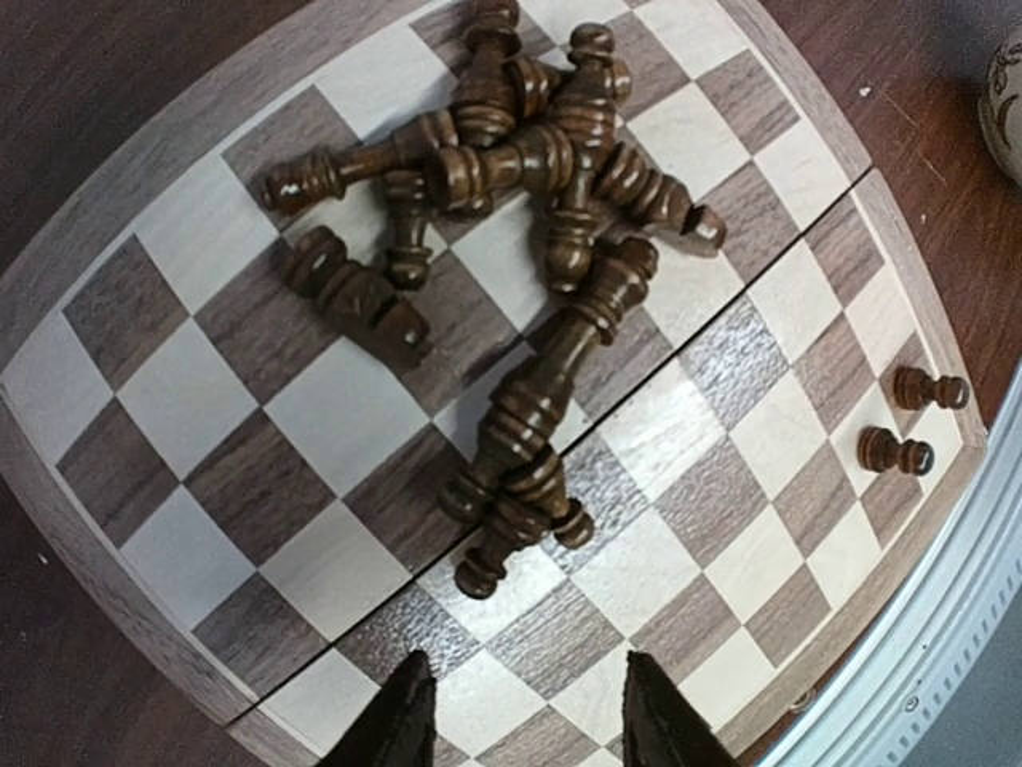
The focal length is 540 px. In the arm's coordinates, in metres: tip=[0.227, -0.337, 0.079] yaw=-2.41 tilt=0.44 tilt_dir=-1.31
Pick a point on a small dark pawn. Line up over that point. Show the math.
Small dark pawn: at (882, 451)
Spot straight below the gripper: (496, 592)
Gap right in the image ≈ 0.127 m
Gap up in the image ≈ 0.034 m
Image right, in the arm's axes = (cos(yaw), sin(yaw)) = (cos(-2.41), sin(-2.41)) = (-0.744, -0.668)
Image up, in the arm's axes = (-sin(yaw), cos(yaw)) = (0.668, -0.744)
Move = gap right × image right + gap up × image up = 0.127 × (-0.744, -0.668) + 0.034 × (0.668, -0.744) = (-0.072, -0.110) m
New position = tip + move = (0.227, -0.337) + (-0.072, -0.110) = (0.155, -0.447) m
Length of the move = √((-0.072)² + (-0.110)²) = 0.131 m
Lined up before moving (within 0.02 m)? 0.131 ≥ 0.02, so no
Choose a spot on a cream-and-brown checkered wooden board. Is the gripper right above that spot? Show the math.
Cream-and-brown checkered wooden board: at (261, 472)
Spot straight below the gripper: (496, 592)
Gap right in the image ≈ -0.061 m
Gap up in the image ≈ 0.033 m
Image right, in the arm's axes = (cos(yaw), sin(yaw)) = (cos(-2.41), sin(-2.41)) = (-0.744, -0.668)
Image up, in the arm's axes = (-sin(yaw), cos(yaw)) = (0.668, -0.744)
Move = gap right × image right + gap up × image up = -0.061 × (-0.744, -0.668) + 0.033 × (0.668, -0.744) = (0.067, 0.016) m
New position = tip + move = (0.227, -0.337) + (0.067, 0.016) = (0.294, -0.321) m
Length of the move = √(0.067² + 0.016²) = 0.069 m
Lined up (within 0.02 m)? 0.069 ≥ 0.02, so no
